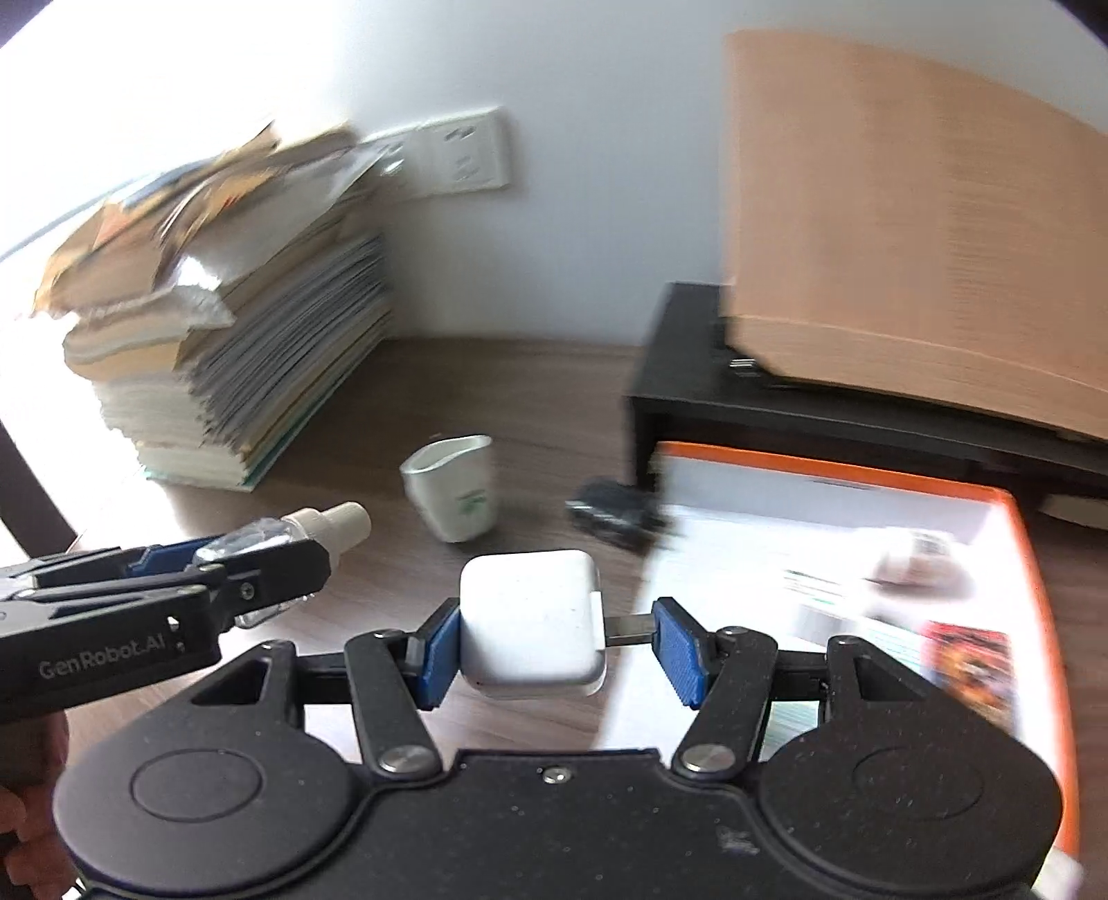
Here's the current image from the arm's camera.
To slide the black stand seen at (832,415) to the nearest side edge of the photo, which way should it move, left or right?
=> right
For the longest reach from an image edge to the brown board seen at (915,228), should the arm enter from the right or left edge?
=> left
Someone directly in front of the camera, looking back at it, wants to face the brown board seen at (915,228). Should they turn right or left?
=> left
Sorting the image centre and the orange-rimmed white box seen at (866,554) by x ascending, which comes first, the centre or the object?
=> the centre
